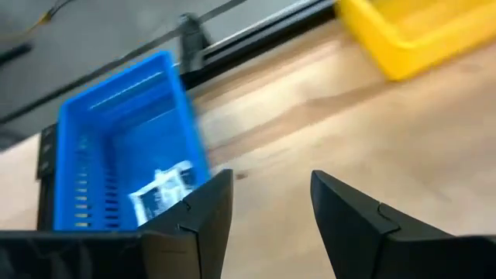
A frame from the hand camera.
How far does the arm still need to advance before the fingertips are even with the blue bin at (116, 147) (cm)? Roughly is fine.

About 14 centimetres along the axis.

In the image from the wrist camera, what shift lines the gripper up on the yellow bin at (410, 31) (cm)? Roughly is fine.

I'd say 13 centimetres to the right and 7 centimetres up.

teleop check: sideways distance from claw to the blue bin at (116, 147) (cm)? Roughly is fine.

Probably 15 centimetres to the left.

From the tips of the fingers, how far forward along the approach axis is the yellow bin at (410, 31) (cm)? Roughly is fine.

Around 14 centimetres to go.

